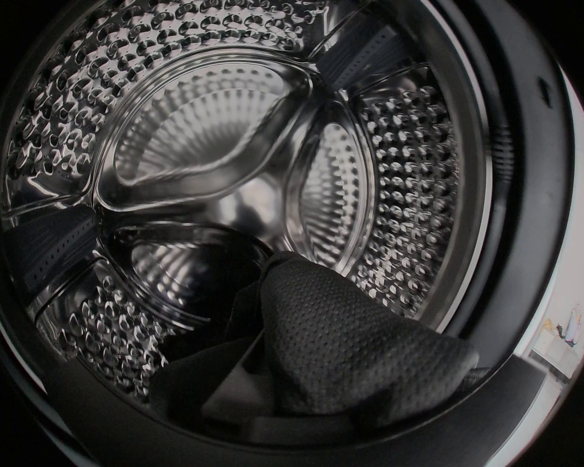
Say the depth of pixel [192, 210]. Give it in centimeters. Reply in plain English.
Pixel [192, 210] has a depth from the camera of 18.9 centimeters.

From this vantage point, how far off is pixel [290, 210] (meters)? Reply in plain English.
The distance from the camera to pixel [290, 210] is 0.232 meters.

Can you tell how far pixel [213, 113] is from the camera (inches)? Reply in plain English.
The z-distance from the camera to pixel [213, 113] is 6.8 inches.

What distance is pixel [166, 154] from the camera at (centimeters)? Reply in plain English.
Along the camera's viewing axis, pixel [166, 154] is 16.4 centimeters out.

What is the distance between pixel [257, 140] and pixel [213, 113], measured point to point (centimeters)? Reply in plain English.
distance from pixel [257, 140] to pixel [213, 113] is roughly 7.9 centimeters

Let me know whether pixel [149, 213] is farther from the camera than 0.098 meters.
yes

